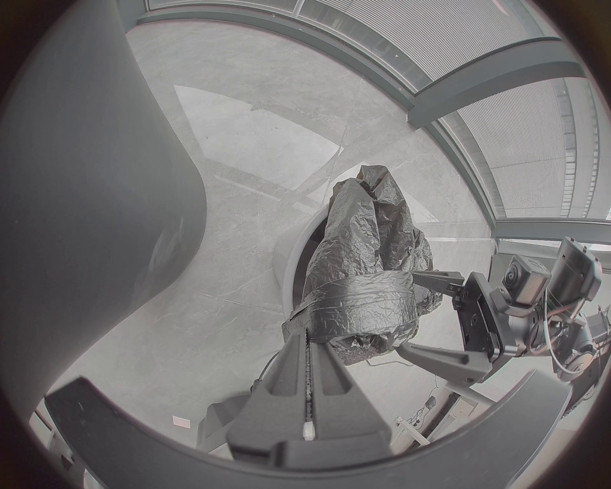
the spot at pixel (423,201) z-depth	58.6 cm
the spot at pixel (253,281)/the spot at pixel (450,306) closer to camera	the spot at pixel (253,281)
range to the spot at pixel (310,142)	40.8 cm
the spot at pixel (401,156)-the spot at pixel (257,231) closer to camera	the spot at pixel (257,231)
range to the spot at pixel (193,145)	30.8 cm
